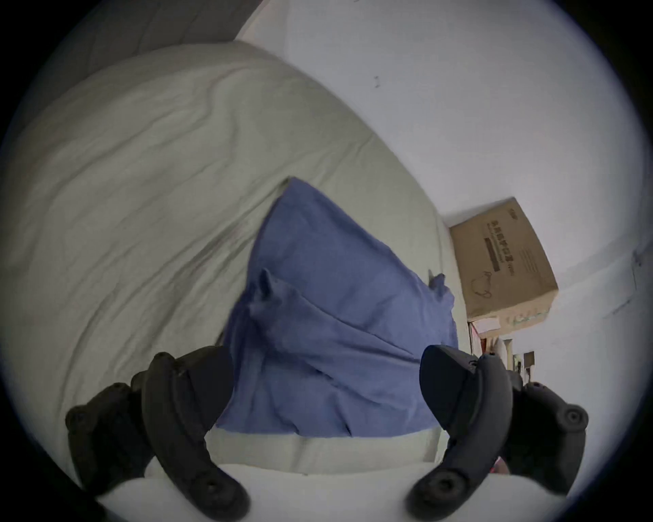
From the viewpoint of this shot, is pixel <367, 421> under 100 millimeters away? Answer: No
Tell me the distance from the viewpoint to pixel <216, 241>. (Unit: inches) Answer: 6.3 inches
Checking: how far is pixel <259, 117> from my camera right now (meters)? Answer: 0.244 meters
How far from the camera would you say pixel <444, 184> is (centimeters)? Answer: 83.3 centimeters
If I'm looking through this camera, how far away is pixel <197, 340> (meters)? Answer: 0.123 meters
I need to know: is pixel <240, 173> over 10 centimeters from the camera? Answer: Yes
